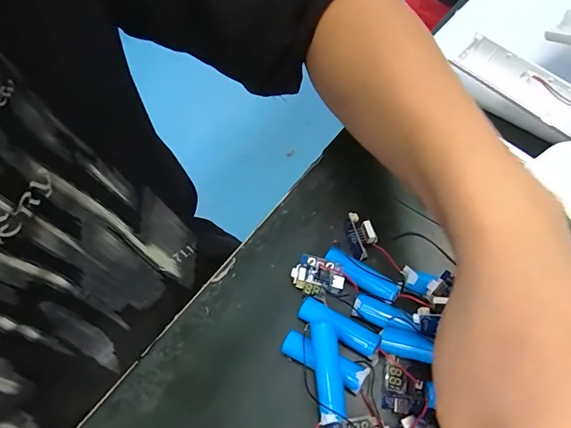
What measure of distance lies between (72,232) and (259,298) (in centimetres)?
12.5

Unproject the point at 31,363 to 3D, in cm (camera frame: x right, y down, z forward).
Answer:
(-16.7, 9.9, 29.0)

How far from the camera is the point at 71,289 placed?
11.45 inches

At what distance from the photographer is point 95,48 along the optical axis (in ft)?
0.72

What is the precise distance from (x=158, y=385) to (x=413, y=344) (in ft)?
0.49

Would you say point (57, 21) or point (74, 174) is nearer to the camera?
point (57, 21)

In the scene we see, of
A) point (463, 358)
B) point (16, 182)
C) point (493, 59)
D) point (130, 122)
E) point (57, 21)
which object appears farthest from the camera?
point (493, 59)

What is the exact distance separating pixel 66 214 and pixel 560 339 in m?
0.26

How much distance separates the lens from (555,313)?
13.7 centimetres

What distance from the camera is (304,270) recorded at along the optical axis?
0.26 metres

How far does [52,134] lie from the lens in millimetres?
238

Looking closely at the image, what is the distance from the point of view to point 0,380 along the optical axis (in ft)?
0.89

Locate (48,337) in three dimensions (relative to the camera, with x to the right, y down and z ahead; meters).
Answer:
(-0.158, 0.082, 0.292)

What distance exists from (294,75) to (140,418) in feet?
0.76

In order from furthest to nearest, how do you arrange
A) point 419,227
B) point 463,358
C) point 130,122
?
point 419,227 > point 130,122 > point 463,358

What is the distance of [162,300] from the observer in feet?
1.10

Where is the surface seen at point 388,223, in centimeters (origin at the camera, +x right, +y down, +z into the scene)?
(7.2, 0.7, 28.8)

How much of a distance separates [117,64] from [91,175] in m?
0.07

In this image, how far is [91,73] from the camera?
228 mm

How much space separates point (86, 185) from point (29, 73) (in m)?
0.07

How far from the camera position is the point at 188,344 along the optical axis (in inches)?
10.26

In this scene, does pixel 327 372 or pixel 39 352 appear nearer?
pixel 327 372

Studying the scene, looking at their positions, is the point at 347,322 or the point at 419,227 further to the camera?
the point at 419,227
